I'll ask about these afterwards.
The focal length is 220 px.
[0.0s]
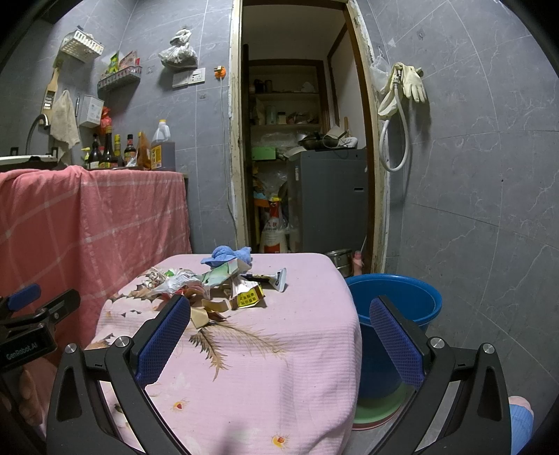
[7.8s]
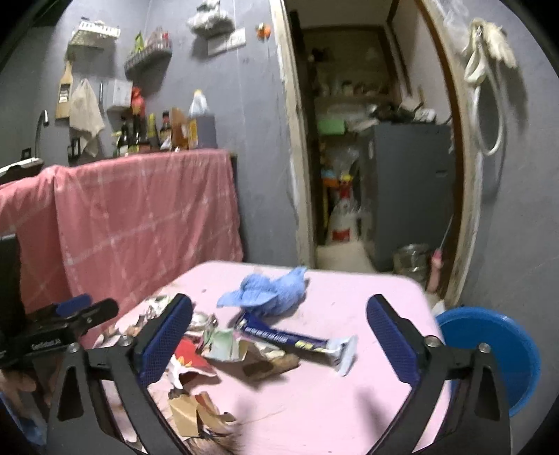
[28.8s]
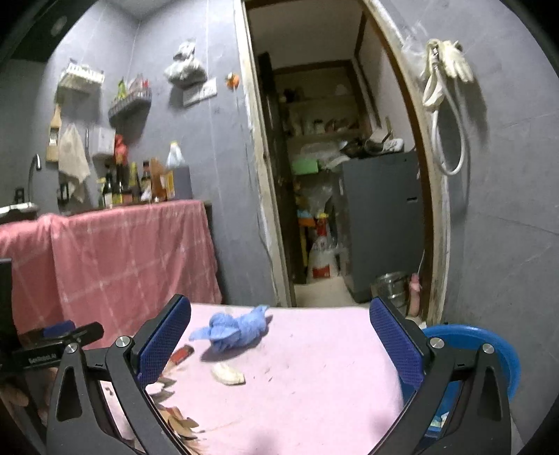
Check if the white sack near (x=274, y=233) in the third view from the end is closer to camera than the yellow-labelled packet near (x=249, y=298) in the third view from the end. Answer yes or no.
No
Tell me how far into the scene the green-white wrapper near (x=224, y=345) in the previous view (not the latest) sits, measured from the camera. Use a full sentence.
In camera coordinates, the green-white wrapper near (x=224, y=345) in the previous view (not the latest) has a depth of 7.3 in.
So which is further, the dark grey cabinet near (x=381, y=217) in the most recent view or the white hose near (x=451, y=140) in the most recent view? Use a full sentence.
As for the dark grey cabinet near (x=381, y=217) in the most recent view and the white hose near (x=451, y=140) in the most recent view, the farther away is the dark grey cabinet.
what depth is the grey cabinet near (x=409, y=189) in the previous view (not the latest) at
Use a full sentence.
Along the camera's viewing axis, the grey cabinet near (x=409, y=189) in the previous view (not the latest) is 38.4 in out.
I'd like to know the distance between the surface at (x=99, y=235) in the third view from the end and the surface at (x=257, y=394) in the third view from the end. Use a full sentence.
A string stretched from the surface at (x=99, y=235) in the third view from the end to the surface at (x=257, y=394) in the third view from the end would measure 15.8 in.
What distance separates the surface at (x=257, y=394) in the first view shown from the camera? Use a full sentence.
Along the camera's viewing axis, the surface at (x=257, y=394) in the first view shown is 6.8 in out.
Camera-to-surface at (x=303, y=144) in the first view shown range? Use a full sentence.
The surface at (x=303, y=144) in the first view shown has a depth from the camera of 63.0 in.
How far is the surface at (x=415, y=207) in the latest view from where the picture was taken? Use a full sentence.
The surface at (x=415, y=207) in the latest view has a depth from the camera of 41.6 in.
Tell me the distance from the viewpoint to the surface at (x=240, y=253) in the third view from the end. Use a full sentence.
The distance from the camera to the surface at (x=240, y=253) in the third view from the end comes out to 18.4 in.
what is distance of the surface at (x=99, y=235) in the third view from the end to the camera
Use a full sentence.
The z-distance from the camera to the surface at (x=99, y=235) in the third view from the end is 12.7 in.
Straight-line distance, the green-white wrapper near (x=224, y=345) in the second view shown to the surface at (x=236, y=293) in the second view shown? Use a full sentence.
The segment joining the green-white wrapper near (x=224, y=345) in the second view shown and the surface at (x=236, y=293) in the second view shown has a length of 3.5 in.
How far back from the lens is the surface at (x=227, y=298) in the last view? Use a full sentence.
Along the camera's viewing axis, the surface at (x=227, y=298) in the last view is 35.8 in out.
